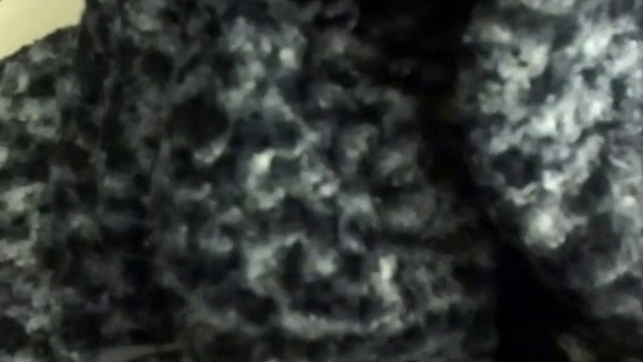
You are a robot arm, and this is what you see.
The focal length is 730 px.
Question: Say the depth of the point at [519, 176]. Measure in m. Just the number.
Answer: 0.101

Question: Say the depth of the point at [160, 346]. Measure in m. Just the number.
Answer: 0.120

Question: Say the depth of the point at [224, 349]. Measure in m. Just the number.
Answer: 0.105

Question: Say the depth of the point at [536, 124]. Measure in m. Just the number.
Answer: 0.099

